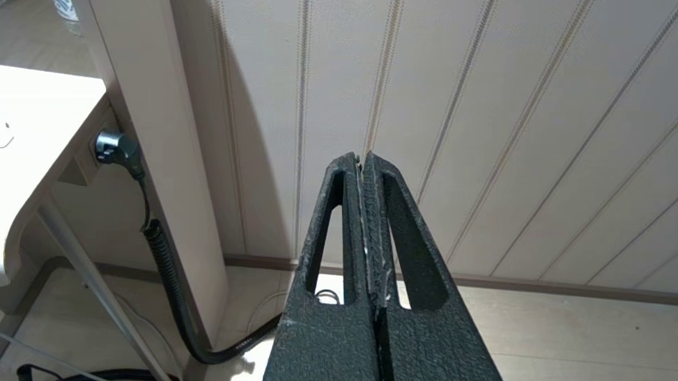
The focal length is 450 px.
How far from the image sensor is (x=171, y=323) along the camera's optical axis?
1111 millimetres

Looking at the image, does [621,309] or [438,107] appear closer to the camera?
[438,107]

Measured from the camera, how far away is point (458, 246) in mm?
967

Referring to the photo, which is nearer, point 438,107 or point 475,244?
point 438,107

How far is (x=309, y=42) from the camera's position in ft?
2.017

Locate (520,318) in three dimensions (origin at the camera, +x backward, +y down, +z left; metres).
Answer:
(-1.193, 0.333, -0.470)

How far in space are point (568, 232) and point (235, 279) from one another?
2.653ft

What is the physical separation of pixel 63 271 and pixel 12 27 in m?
0.871

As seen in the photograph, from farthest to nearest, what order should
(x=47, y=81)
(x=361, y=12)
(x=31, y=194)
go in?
(x=361, y=12) > (x=47, y=81) > (x=31, y=194)

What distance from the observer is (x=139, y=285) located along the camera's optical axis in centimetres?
118.3

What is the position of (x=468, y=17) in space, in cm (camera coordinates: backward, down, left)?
(-56.9, -21.7, -16.2)

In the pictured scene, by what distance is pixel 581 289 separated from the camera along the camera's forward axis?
1.078 meters

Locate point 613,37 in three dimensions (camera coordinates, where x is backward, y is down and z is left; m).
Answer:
(-0.575, -0.193, -0.344)

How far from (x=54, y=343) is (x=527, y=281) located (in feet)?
3.708

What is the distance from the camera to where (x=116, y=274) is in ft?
3.896

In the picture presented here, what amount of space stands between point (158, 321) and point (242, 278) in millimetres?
235

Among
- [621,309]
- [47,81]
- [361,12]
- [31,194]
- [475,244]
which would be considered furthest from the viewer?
[621,309]

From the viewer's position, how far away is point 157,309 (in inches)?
44.83

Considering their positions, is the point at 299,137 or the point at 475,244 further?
the point at 475,244

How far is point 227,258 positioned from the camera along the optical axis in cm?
113.6

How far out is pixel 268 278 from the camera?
122.2 cm

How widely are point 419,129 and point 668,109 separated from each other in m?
0.350

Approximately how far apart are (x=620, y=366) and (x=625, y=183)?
0.602 metres
